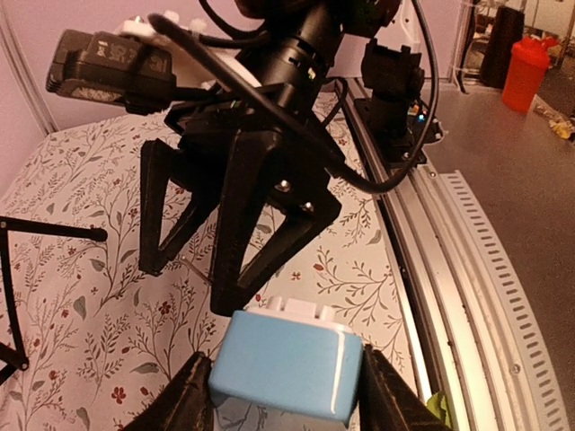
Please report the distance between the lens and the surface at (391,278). 0.300 m
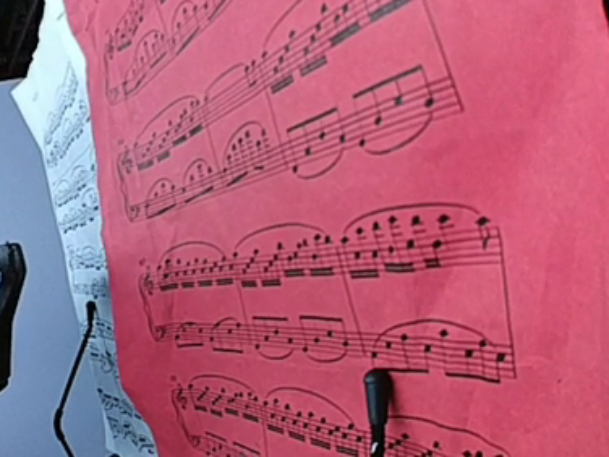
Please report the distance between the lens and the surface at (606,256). 0.074 m
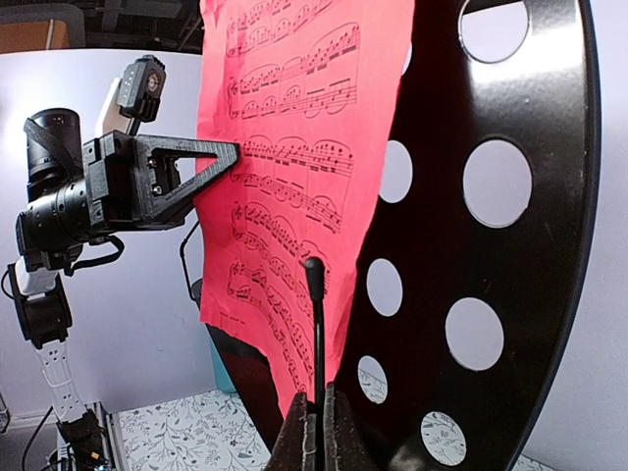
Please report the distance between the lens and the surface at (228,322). 0.255 m
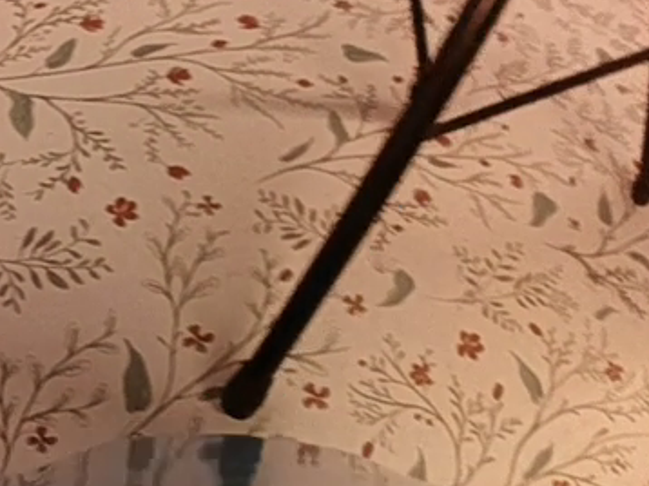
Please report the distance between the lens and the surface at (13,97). 0.325 m
